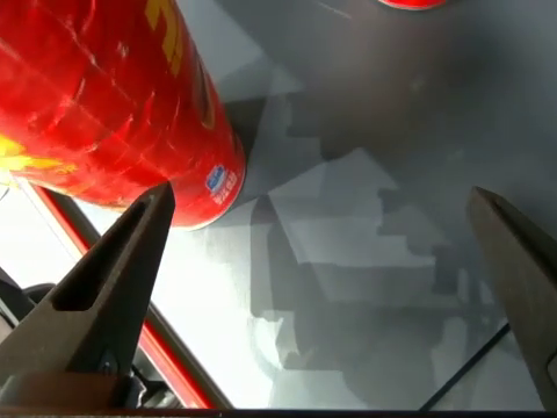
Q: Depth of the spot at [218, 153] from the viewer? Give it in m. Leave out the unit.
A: 0.165
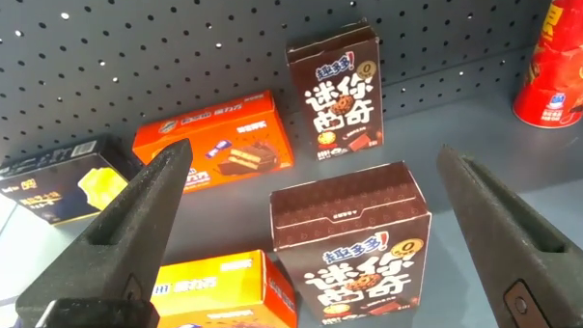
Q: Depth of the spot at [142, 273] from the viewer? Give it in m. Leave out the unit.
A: 0.085
